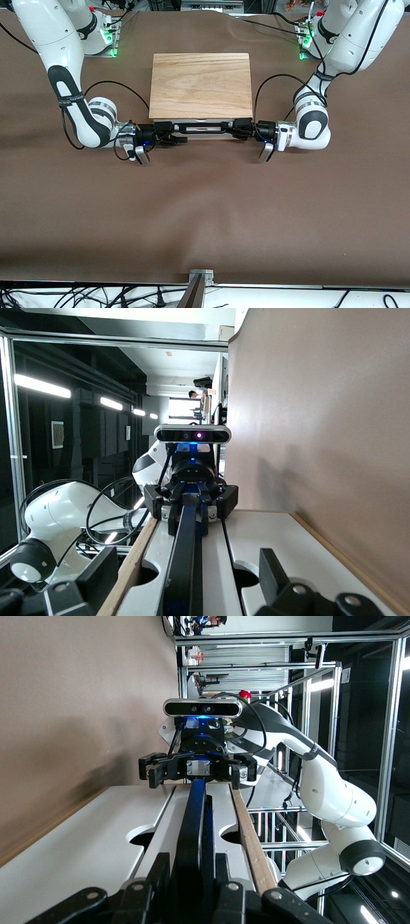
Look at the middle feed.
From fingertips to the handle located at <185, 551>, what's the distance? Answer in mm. 3 mm
